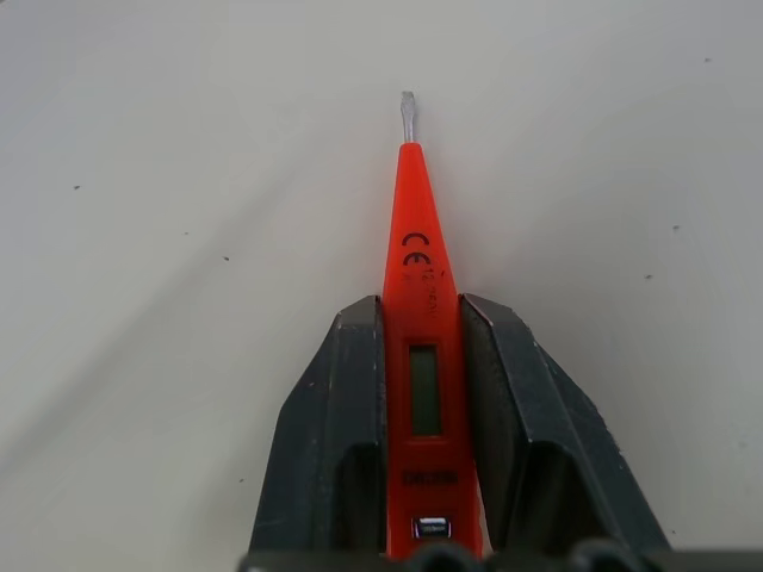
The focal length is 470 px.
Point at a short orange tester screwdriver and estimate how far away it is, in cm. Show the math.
Pixel: (413, 298)
Endpoints: (385, 325), (461, 323)
Size in the image = √((461 − 385)² + (325 − 323)²) = 76 px
True size ≈ 1.4 cm
Distance = focal length × true size / size in the image = 470 × 1.4 / 76 = 8.7 cm
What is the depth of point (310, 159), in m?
0.116
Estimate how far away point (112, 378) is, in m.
0.100
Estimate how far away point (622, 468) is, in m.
0.060
